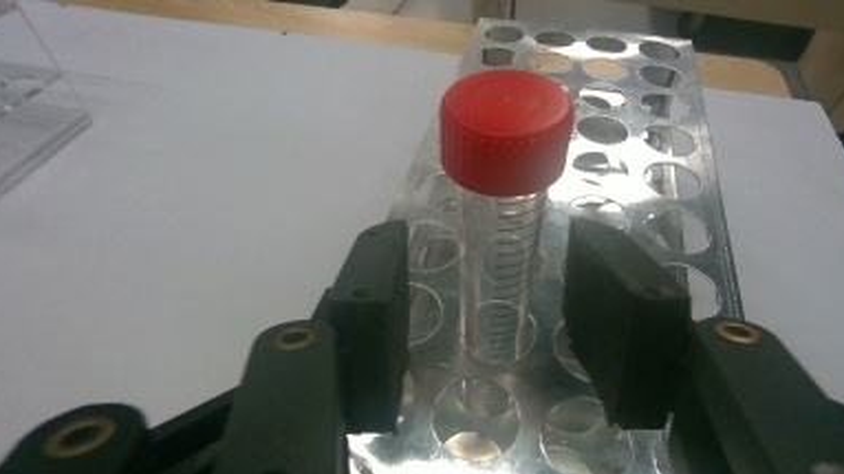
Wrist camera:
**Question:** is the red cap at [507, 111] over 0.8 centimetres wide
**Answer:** yes

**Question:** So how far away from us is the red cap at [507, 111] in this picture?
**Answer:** It's about 2.8 inches away.

